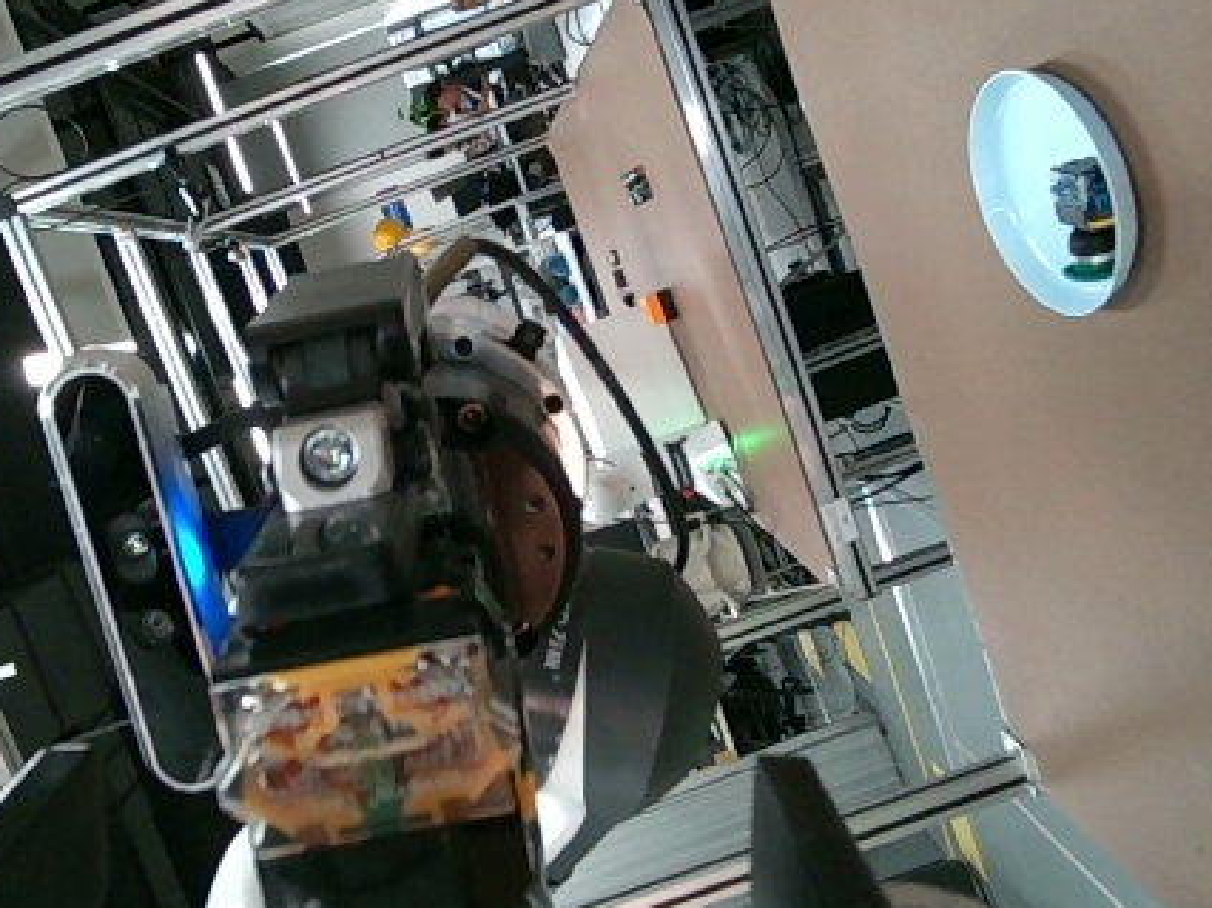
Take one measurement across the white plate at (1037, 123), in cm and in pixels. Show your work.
Actual size: about 17.8 cm
Edges: (1014, 71), (1094, 312)
Size in pixels = sqrt((1094 - 1014)^2 + (312 - 71)^2) = 254 px
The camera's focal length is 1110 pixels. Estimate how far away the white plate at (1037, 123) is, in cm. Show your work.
Distance = focal length * actual size / size in pixels = 1110 * 17.8 / 254 = 77.8 cm
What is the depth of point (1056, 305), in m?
0.811
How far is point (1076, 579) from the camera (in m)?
0.996
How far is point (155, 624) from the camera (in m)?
0.289
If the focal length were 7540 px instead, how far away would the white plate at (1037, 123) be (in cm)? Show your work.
Distance = focal length * actual size / size in pixels = 7540 * 17.8 / 254 = 528.4 cm
